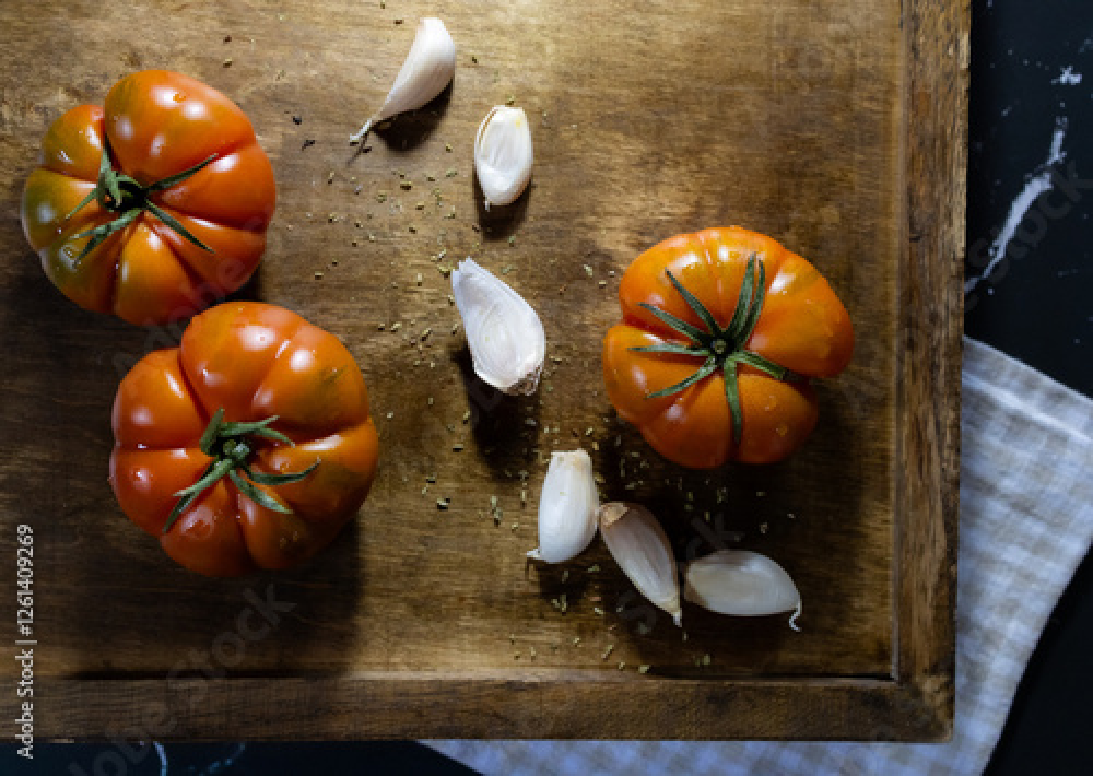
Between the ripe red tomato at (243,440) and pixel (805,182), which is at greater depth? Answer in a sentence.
Out of the ripe red tomato at (243,440) and pixel (805,182), the one further from the camera is pixel (805,182).
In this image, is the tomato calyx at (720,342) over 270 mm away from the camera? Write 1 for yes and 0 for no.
1
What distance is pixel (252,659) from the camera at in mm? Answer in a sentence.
From the lens, pixel (252,659) is about 428 mm away.
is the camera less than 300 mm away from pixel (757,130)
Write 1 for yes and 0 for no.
0
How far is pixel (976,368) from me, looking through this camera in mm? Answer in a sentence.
From the lens, pixel (976,368) is about 471 mm away.
